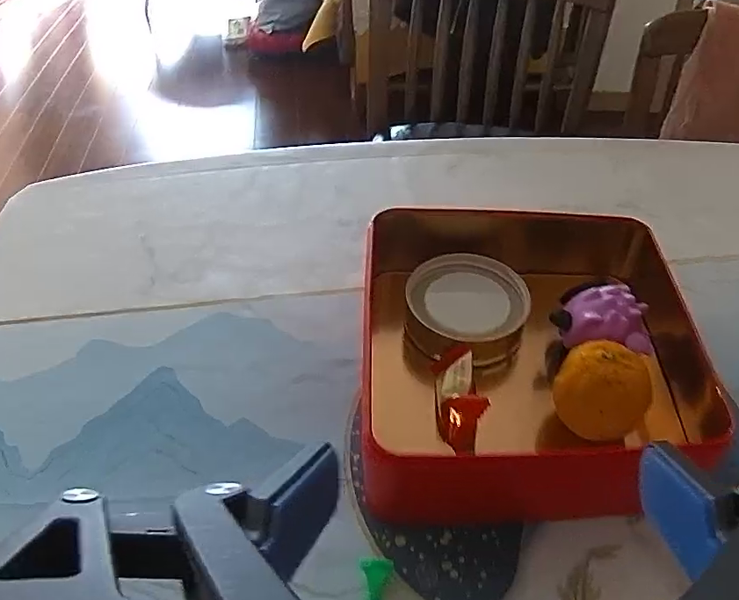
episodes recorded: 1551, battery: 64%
distance camera the spot at 344,592
Round it.
around 29 centimeters
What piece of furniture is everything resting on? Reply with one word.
Table
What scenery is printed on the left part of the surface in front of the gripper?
It shows misty blue-grey mountains.
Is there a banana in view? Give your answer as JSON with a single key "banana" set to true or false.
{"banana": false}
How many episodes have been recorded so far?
So far, 1551 episodes have been recorded.
does the camera sit more than 12 centimeters from the spot at 541,459
Reply YES or NO.
YES
Is the distance from the camera to the spot at 373,155 smaller than the distance from the camera to the red tin at 499,485? Reply YES or NO.
NO
